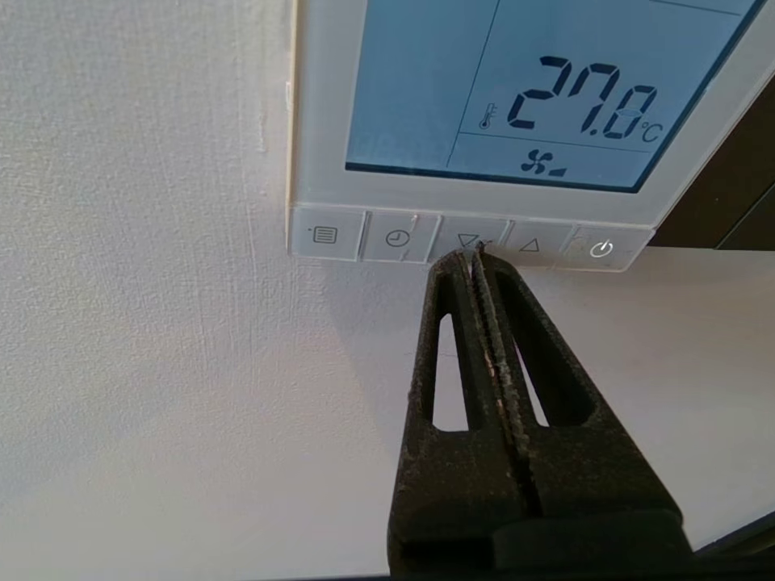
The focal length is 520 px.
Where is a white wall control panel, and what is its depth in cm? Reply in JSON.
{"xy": [327, 113], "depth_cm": 8.8}
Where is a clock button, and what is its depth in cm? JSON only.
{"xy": [396, 238], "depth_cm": 11.1}
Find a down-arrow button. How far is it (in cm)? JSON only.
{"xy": [462, 240], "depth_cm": 11.4}
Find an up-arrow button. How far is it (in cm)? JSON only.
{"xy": [529, 244], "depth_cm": 11.7}
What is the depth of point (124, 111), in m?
0.097
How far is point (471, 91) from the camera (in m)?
0.089
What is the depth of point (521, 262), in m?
0.121
